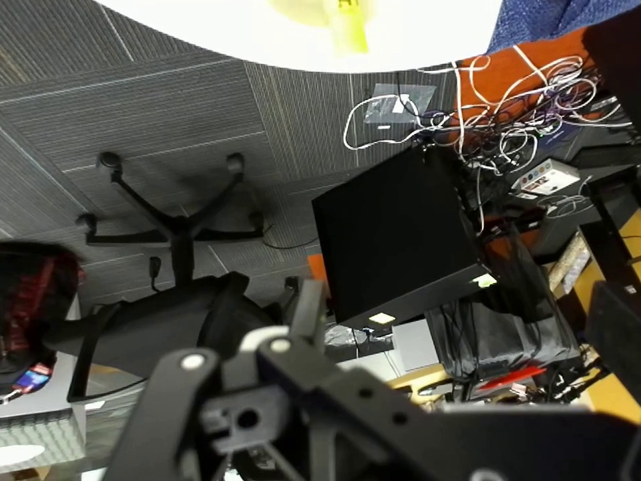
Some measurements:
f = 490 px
**Could you estimate how far pixel x=169, y=439 is from the camera?**
approx. 0.09 metres

**What's the range from the camera to pixel x=582, y=137?**
approx. 1.90 metres

**From where this photo was taken, how far away is pixel x=598, y=155?**
approx. 2.03 metres

**Tell me the distance between pixel x=349, y=145 and pixel x=514, y=256.**
approx. 0.99 metres

